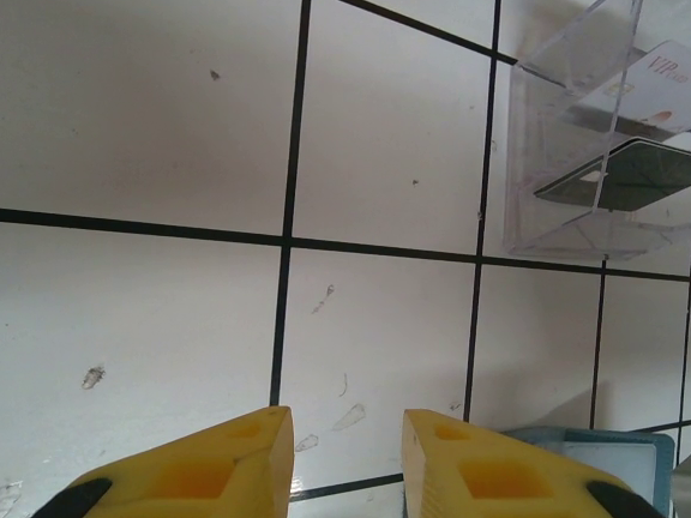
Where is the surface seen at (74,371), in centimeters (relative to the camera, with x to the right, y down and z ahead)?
(-8.5, 3.5, 14.8)

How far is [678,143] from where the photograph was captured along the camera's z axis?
31.1 centimetres

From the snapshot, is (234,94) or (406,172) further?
(406,172)

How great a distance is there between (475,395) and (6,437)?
0.189 m

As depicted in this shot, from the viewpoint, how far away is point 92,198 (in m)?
0.149

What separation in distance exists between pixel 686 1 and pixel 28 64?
0.375m

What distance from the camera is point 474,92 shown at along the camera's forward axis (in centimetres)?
22.5

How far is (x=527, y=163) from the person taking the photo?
239mm

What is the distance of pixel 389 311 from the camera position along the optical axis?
0.205m

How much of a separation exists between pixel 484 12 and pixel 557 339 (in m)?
0.173

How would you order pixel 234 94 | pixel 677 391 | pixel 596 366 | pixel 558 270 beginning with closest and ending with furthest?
pixel 234 94
pixel 558 270
pixel 596 366
pixel 677 391

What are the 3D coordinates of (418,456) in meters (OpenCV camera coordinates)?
(0.012, 0.032, 0.076)

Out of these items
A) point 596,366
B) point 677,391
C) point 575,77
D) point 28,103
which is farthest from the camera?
point 677,391

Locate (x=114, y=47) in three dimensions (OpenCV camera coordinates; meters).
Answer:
(-0.074, -0.068, 0.150)

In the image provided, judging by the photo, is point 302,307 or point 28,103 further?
point 302,307

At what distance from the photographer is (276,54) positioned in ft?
0.580

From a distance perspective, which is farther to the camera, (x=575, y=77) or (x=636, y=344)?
(x=636, y=344)

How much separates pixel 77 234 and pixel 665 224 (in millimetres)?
334

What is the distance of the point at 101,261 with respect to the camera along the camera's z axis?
150mm

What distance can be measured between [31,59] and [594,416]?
31.7 cm

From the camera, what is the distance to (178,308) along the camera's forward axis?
6.40 inches

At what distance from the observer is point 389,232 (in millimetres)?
204

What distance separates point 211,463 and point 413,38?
0.193 metres
